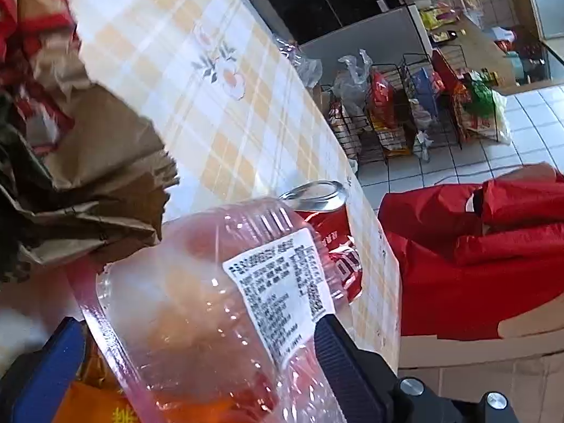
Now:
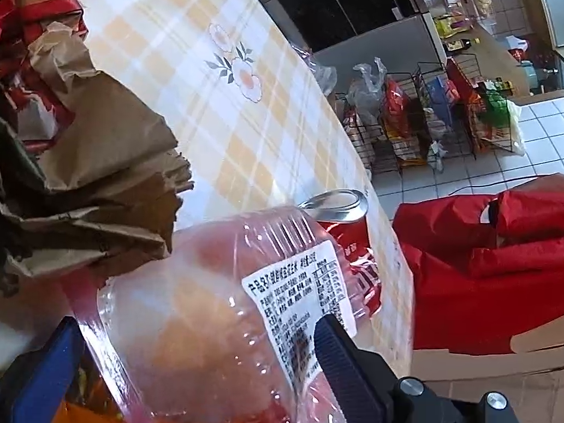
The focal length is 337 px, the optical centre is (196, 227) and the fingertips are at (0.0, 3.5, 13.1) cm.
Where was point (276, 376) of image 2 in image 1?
[256, 348]
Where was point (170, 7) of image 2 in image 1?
[157, 12]
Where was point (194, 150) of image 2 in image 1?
[181, 146]
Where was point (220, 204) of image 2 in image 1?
[206, 196]
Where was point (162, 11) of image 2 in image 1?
[150, 16]
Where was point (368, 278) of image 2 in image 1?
[349, 264]
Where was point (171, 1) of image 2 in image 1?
[158, 6]
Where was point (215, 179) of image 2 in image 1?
[201, 173]
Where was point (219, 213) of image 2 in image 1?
[204, 205]
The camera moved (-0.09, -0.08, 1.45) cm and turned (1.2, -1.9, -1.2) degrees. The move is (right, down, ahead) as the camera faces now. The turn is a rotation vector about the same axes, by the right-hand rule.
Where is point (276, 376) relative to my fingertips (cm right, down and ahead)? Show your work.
In image 1: (256, 348)
Lens distortion: too large to triangulate
Depth by eye: about 11.5 cm
Right of the camera: about 3.0 cm
Down from the camera: about 5.6 cm
From the fingertips = (right, down, depth) - fingertips = (3.0, 5.6, 11.5) - (0.0, 3.5, 13.1) = (3.0, 2.1, -1.6) cm
Between the fingers? maybe
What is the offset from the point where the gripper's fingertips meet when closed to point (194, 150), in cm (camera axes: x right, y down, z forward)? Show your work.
In image 1: (181, 146)
Lens distortion: small
Without the rotation = (181, 146) rotated by (-1.2, 1.9, 1.2) degrees = (194, 153)
Disparity in y = 153 - 150 = 3 px, too small to triangulate
Depth by eye: about 18.6 cm
Right of the camera = (x - centre x) * depth / focal length = (194 - 196) * 18.6 / 337 = -0.1 cm
Down from the camera = (y - centre y) * depth / focal length = (150 - 227) * 18.6 / 337 = -4.2 cm
From the fingertips = (right, down, depth) - fingertips = (-0.1, -4.2, 18.6) - (0.0, 3.5, 13.1) = (-0.1, -7.7, 5.5) cm
Between the fingers? no
